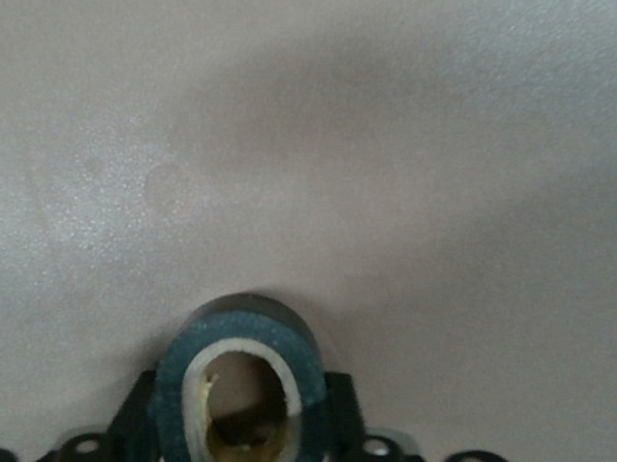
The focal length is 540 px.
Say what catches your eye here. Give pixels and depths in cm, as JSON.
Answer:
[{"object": "dark tape roll", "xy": [177, 430], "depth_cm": 13.5}]

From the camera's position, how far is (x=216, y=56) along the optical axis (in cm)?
14.3

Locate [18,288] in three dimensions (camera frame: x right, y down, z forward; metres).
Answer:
(-0.084, 0.017, 0.151)

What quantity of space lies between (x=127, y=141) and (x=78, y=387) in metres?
0.074

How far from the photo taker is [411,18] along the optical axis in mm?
143

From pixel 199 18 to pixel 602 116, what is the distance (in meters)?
0.111

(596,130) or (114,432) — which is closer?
(114,432)

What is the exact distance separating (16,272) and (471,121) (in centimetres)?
13.4

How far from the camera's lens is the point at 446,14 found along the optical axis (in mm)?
143

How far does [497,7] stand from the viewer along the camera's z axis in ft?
0.468

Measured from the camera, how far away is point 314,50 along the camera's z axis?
143 millimetres

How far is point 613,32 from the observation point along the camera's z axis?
144 millimetres

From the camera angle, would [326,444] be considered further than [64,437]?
No

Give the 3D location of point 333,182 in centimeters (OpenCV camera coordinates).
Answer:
(0.7, -1.3, 14.8)

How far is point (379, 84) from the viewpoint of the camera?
145 mm

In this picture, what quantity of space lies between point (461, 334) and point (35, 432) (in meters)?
0.129

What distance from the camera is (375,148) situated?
14.7 cm
